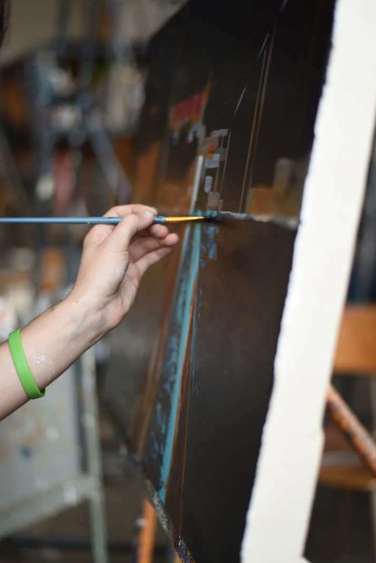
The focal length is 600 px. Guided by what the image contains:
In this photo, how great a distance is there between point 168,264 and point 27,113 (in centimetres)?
228

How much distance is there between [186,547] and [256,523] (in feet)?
0.49

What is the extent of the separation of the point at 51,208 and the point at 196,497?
1.70 metres

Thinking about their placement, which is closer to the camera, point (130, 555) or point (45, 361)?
point (45, 361)

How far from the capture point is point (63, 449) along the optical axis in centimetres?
127

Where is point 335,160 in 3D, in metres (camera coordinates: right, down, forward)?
(0.10, -0.08, 0.42)

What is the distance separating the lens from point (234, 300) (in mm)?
490

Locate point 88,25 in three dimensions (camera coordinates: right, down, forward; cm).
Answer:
(-37, -95, 223)

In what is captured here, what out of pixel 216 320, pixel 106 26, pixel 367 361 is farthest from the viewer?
pixel 106 26

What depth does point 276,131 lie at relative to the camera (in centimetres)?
46

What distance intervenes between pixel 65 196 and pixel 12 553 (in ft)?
6.78

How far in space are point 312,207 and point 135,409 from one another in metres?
0.48

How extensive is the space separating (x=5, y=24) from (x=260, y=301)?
0.47 meters

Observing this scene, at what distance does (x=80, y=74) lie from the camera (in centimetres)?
222

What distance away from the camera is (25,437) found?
1.22 metres

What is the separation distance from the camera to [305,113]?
0.43 meters

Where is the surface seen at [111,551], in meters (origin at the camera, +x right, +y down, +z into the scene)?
(-0.22, 0.79, 1.74)

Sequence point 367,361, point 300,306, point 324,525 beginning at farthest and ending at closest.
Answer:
point 324,525 > point 367,361 > point 300,306

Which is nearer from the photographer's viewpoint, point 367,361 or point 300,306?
point 300,306

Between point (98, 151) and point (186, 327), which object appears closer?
point (186, 327)

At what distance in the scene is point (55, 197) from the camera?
320cm

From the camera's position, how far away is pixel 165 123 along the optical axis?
0.83 m

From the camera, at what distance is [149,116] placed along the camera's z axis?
0.95 metres
